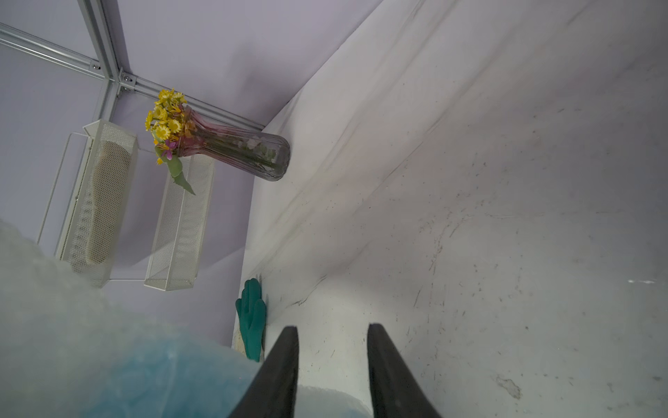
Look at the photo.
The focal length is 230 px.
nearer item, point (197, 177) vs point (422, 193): Point (422, 193)
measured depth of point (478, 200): 198mm
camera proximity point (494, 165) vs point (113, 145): Point (494, 165)
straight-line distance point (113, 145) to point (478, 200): 679mm
